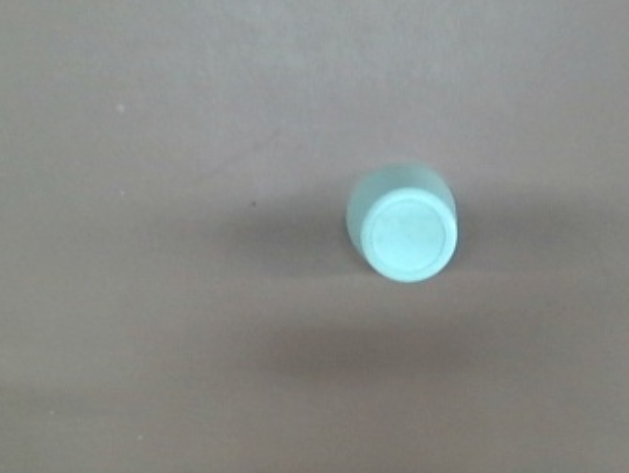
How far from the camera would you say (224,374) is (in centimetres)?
52.9

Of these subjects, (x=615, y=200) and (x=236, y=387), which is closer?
(x=615, y=200)

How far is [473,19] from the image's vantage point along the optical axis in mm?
478

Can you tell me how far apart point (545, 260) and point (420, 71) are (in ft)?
0.52

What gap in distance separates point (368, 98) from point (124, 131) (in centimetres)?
17.0

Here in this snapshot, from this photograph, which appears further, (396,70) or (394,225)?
(396,70)

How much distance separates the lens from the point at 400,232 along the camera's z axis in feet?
1.39

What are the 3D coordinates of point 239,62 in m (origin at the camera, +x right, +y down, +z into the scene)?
(-0.050, -0.117, 0.491)

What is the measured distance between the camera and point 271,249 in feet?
1.68

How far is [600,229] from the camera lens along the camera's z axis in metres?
0.50

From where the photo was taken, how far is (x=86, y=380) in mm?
535

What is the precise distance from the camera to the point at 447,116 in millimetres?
490

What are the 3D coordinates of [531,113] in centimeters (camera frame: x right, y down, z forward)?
(14.7, -8.3, 48.7)

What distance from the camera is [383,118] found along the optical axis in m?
0.49

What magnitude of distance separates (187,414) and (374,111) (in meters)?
0.26

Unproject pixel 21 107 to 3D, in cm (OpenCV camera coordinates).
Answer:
(-20.2, -8.9, 50.4)

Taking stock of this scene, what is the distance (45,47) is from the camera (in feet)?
1.63

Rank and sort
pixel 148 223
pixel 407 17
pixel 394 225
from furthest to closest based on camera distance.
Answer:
pixel 148 223 > pixel 407 17 > pixel 394 225

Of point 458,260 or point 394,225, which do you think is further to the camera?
point 458,260

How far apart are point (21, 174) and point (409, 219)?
278 mm

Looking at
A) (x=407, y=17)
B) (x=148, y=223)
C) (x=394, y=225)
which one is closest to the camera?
(x=394, y=225)

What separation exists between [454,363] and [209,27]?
0.29 metres

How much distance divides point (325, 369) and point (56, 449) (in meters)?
0.21
